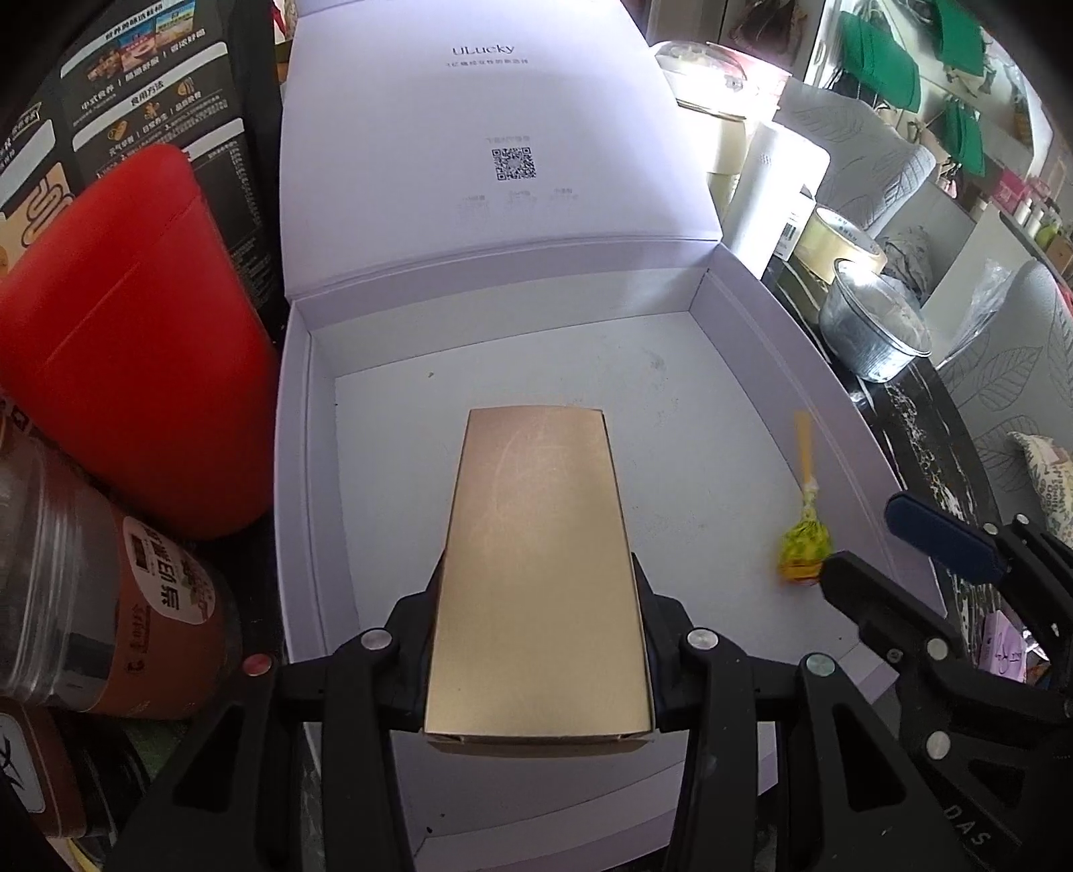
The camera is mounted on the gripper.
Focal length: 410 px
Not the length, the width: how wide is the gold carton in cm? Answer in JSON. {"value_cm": 4.3}
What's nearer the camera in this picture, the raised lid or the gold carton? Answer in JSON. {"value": "gold carton"}
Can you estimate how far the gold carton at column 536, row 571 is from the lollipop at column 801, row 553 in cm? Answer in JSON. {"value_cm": 11.7}
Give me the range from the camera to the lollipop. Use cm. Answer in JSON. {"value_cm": 13.6}
